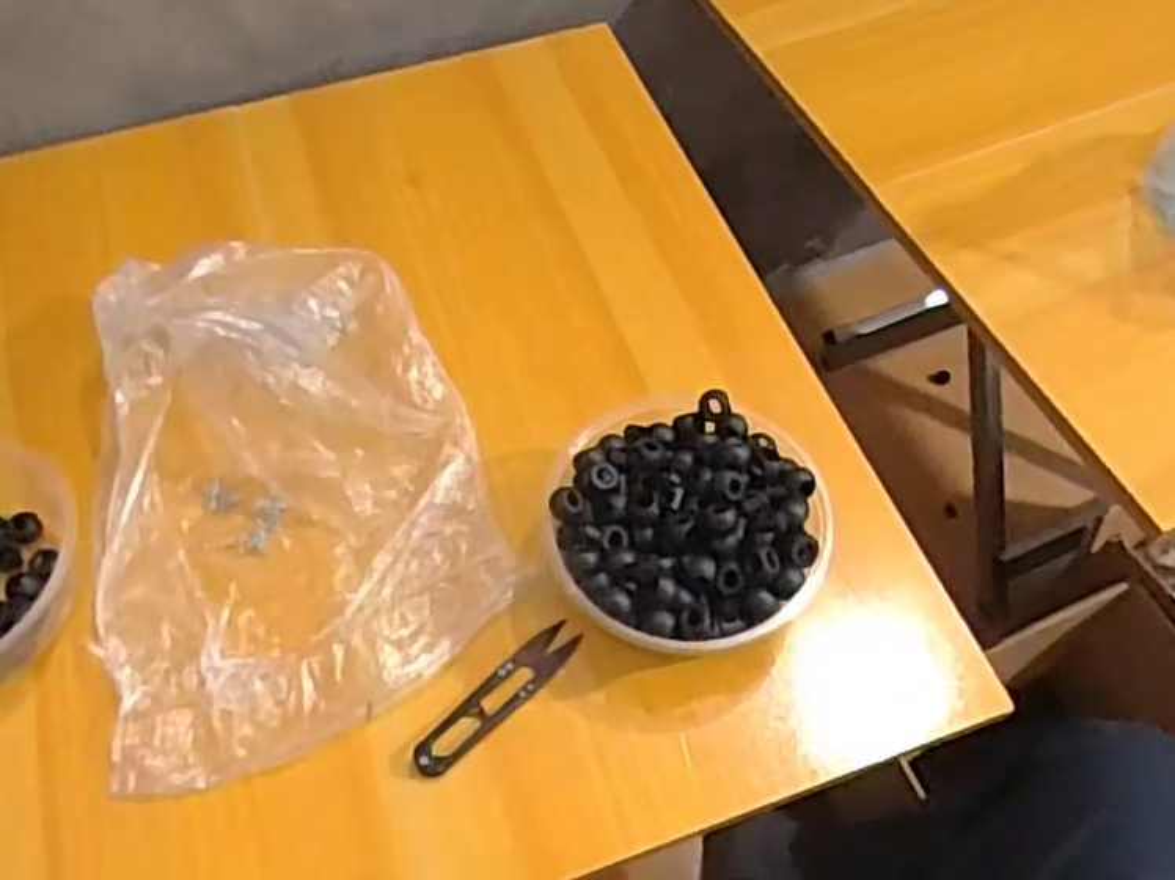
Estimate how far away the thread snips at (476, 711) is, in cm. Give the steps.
Endpoints: (418, 773), (581, 632)
Real size ≈ 11.0 cm
Size in the image = sqrt((581 - 418)^2 + (773 - 632)^2) = 216 px
Focal length ≈ 1040 px
Distance = focal length * real size / size in the image = 1040 * 11.0 / 216 = 53.0 cm
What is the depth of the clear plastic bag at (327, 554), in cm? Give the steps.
Endpoints: (220, 244), (220, 784)
Real size ≈ 29.7 cm
Size in the image = 784 - 244 = 540 px
Distance = focal length * real size / size in the image = 1040 * 29.7 / 540 = 57.2 cm
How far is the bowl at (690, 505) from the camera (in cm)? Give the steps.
Endpoints: (547, 519), (834, 519)
Real size ≈ 15.0 cm
Size in the image = 834 - 547 = 287 px
Distance = focal length * real size / size in the image = 1040 * 15.0 / 287 = 54.4 cm
